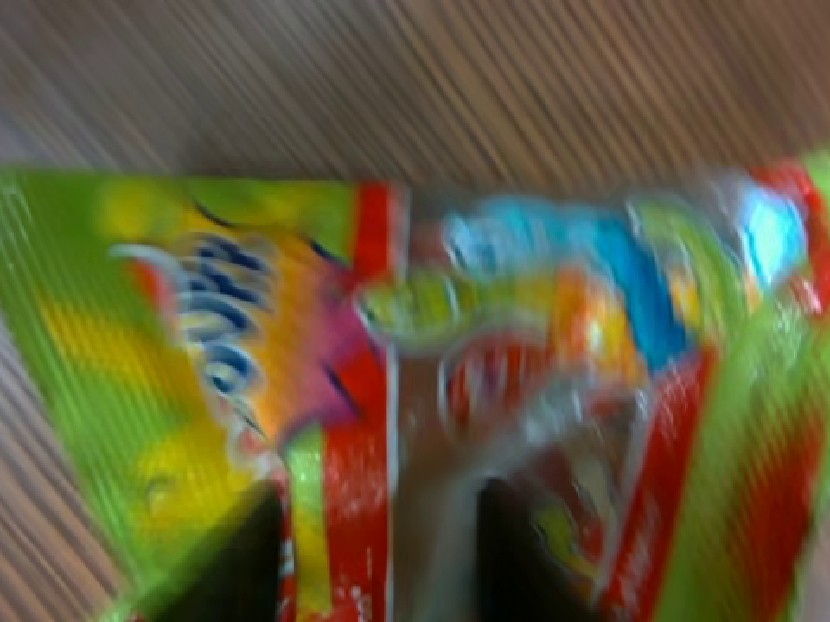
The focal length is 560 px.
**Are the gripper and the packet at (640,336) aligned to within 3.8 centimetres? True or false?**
false

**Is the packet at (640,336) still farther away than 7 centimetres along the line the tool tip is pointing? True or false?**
false

